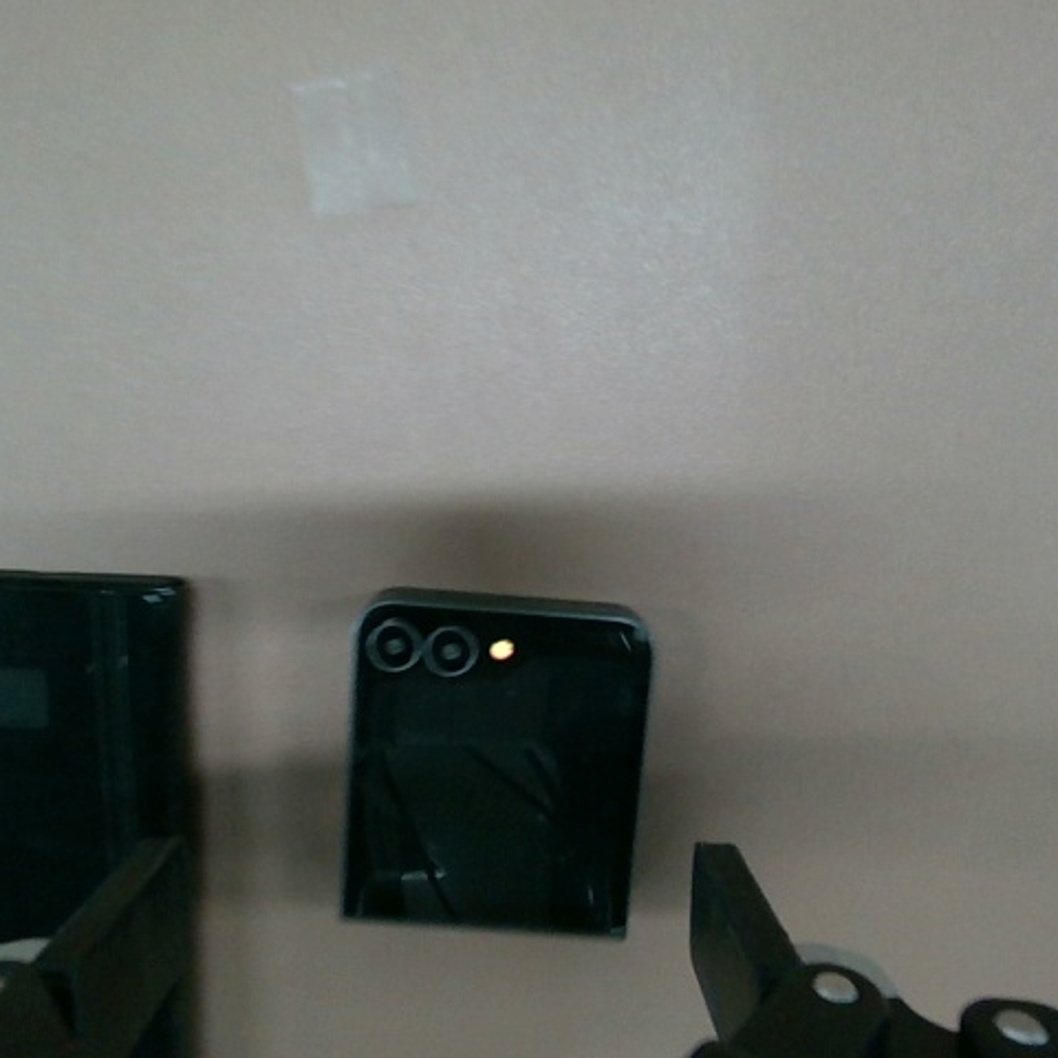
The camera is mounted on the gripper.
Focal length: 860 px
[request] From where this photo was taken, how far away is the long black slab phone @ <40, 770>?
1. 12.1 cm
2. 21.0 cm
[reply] 2
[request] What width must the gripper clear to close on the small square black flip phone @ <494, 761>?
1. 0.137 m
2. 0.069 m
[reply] 2
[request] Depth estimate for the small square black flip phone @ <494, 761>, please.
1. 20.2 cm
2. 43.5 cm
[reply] 1
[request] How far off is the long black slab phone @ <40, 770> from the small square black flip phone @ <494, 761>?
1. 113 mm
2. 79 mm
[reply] 1
